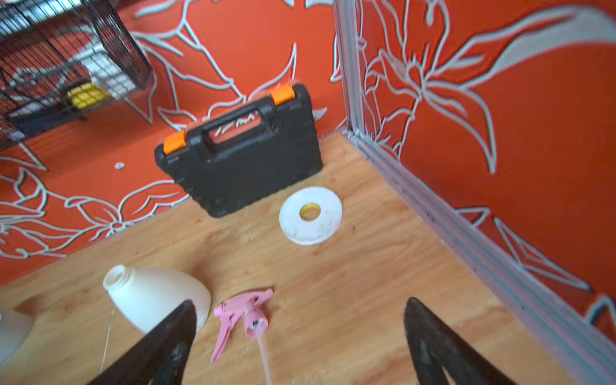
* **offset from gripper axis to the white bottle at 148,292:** 0.19 meters left; 0.14 meters down
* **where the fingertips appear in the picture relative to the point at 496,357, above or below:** above
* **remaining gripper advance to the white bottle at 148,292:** 0.12 meters
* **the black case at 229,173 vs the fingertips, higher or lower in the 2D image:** higher
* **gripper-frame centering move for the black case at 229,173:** 0.13 meters left; 0.07 meters down
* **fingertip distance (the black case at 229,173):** 0.34 meters
